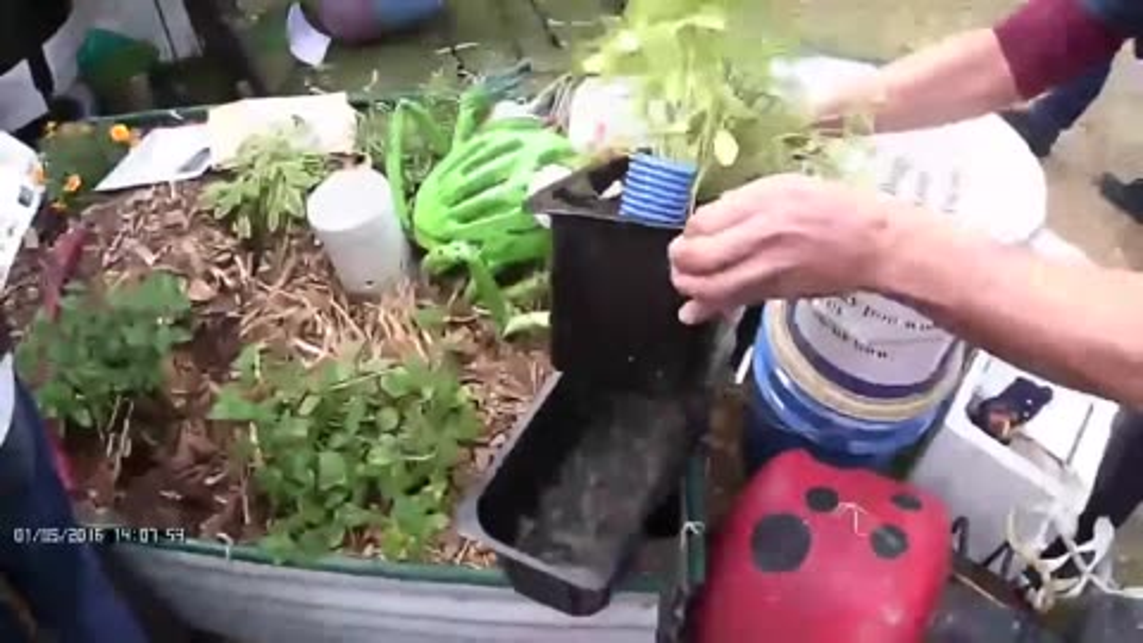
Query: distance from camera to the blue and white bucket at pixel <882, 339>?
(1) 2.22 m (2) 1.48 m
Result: 1
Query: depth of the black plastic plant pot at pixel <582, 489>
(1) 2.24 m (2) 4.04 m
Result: 1
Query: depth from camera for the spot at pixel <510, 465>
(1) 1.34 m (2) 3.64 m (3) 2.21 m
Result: 3
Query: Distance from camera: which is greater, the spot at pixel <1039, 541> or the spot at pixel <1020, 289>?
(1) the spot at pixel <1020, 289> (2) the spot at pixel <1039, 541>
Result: 2
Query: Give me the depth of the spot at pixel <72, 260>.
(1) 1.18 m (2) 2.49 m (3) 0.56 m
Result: 2
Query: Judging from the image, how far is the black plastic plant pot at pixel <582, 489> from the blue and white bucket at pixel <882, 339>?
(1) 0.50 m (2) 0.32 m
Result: 2
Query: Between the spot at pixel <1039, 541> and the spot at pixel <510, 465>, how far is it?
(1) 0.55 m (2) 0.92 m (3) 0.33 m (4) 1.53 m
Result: 1
